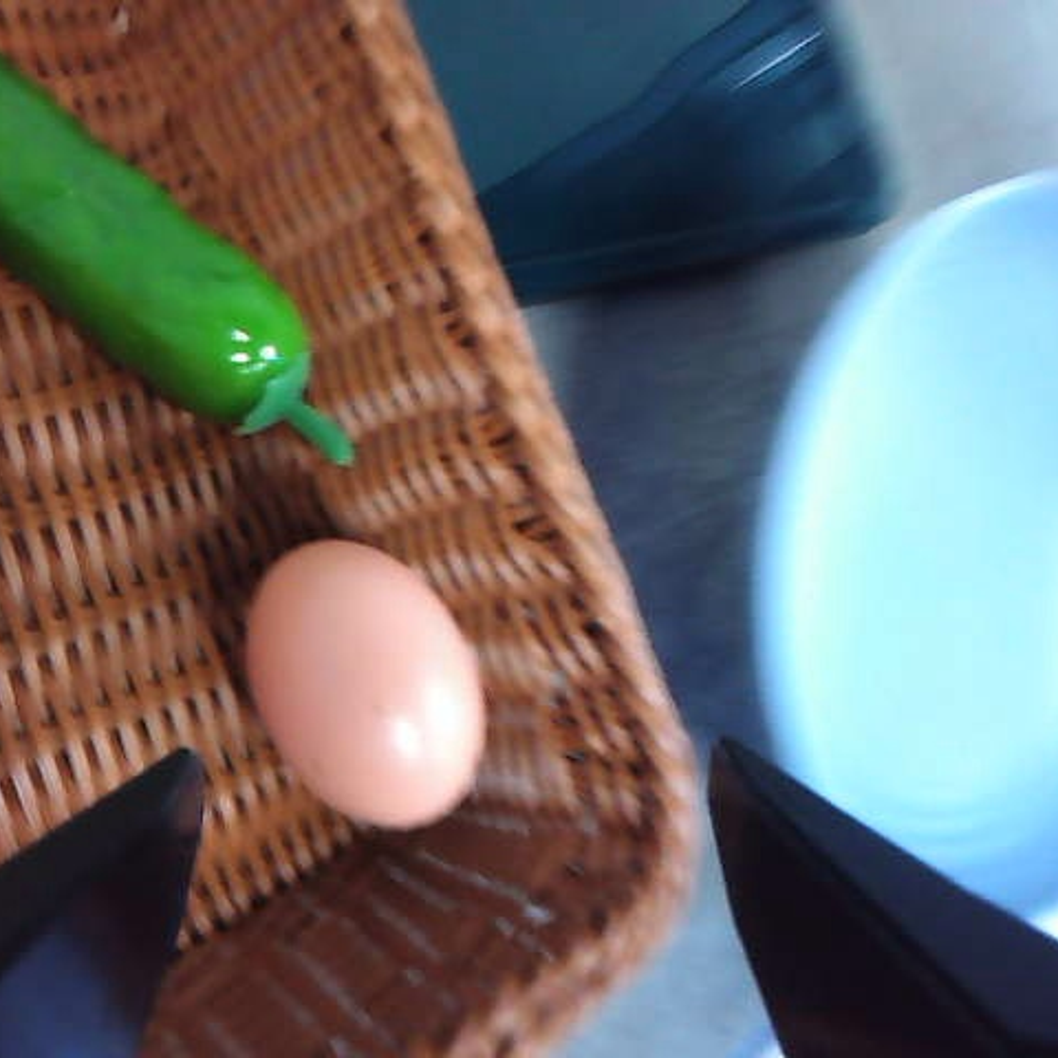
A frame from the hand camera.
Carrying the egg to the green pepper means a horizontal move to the left in the frame.
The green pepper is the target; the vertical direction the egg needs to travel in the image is up.
